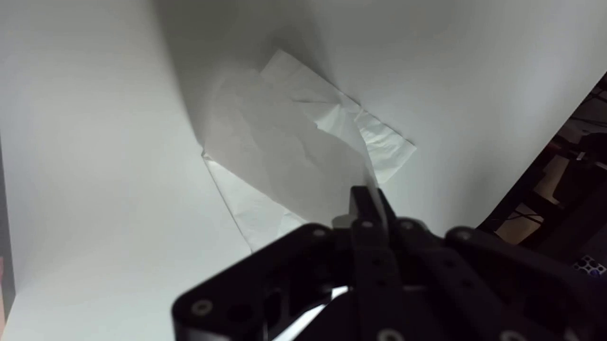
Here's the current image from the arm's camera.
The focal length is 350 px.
Prompt: Estimate the distance from the camera to the surface at (444, 283). [centimetres]
Response: 8.9 cm

Prompt: Compute the depth of the surface at (433, 125) in camera coordinates. [centimetres]
Response: 38.2 cm

Prompt: How much larger is the depth of the surface at (247, 206) than that of the surface at (98, 90)? [centimetres]
Response: 10.4 cm

Prompt: dist the surface at (177, 150) to the surface at (371, 270)? [centimetres]
Response: 23.8 cm

Prompt: Not the pixel distance, the real one: how far is the surface at (444, 283) from the surface at (180, 37)? [centimetres]
Response: 23.5 cm

Prompt: Give me the depth of the surface at (180, 37). [centimetres]
Response: 24.6 cm

